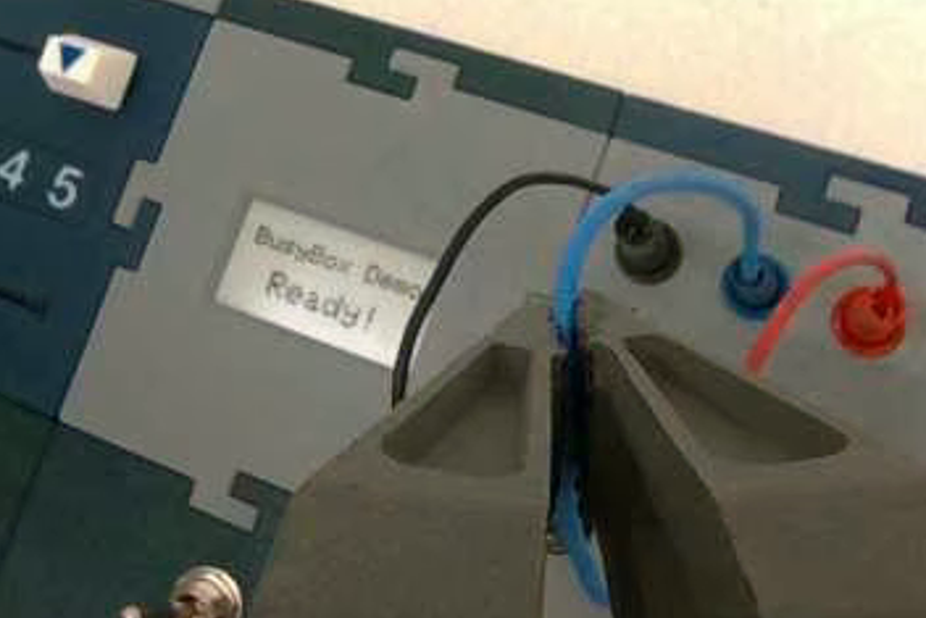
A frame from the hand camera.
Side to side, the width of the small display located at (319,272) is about 2.5 cm.
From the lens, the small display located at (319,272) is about 24.8 cm away.
